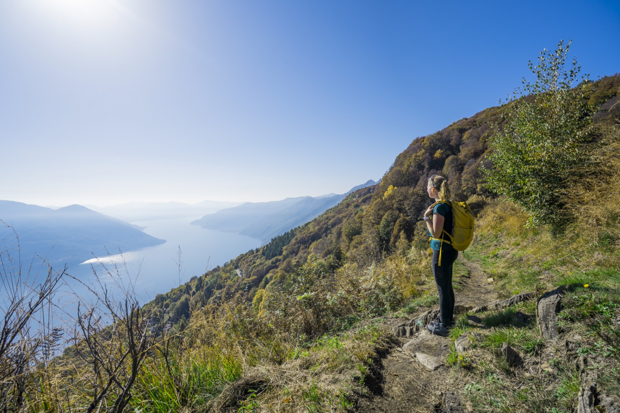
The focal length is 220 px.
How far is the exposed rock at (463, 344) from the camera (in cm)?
255.3
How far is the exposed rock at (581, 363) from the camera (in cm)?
162.2
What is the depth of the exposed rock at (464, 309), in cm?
367.6
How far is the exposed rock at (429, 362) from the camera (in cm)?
260.4
